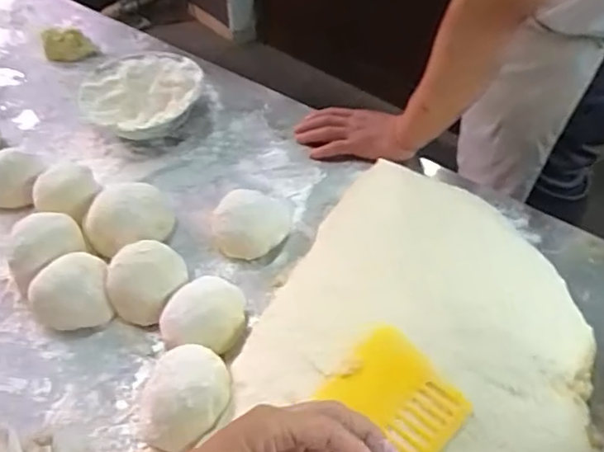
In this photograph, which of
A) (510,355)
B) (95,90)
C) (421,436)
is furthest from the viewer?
(95,90)

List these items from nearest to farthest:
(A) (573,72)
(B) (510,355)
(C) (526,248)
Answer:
1. (B) (510,355)
2. (C) (526,248)
3. (A) (573,72)

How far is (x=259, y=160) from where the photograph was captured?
869 millimetres

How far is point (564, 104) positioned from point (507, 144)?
0.13 metres

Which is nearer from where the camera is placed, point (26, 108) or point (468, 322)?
point (468, 322)

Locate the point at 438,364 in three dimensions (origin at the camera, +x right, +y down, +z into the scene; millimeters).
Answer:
(135, 137, 585)

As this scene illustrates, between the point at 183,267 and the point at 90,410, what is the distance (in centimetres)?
18.6

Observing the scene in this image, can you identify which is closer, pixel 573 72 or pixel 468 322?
pixel 468 322

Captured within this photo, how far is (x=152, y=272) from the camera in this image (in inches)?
26.64

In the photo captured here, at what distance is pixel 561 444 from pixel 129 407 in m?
0.43

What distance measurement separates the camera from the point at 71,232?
2.360 ft

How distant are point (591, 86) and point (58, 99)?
81.0cm

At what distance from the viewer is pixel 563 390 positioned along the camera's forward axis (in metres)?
0.59

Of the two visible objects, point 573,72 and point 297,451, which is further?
point 573,72

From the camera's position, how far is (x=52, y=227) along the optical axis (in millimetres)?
715

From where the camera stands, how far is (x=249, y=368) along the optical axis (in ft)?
2.00

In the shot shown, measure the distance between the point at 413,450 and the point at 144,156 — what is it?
0.58m

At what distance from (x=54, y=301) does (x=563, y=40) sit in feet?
2.40

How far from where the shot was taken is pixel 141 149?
2.919 ft

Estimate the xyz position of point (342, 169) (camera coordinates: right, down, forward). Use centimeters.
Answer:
(5.9, -8.2, 85.7)

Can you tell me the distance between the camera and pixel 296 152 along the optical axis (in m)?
0.88

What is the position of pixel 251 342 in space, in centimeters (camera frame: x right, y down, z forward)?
(-5.5, 12.7, 64.1)

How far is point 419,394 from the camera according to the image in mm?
552
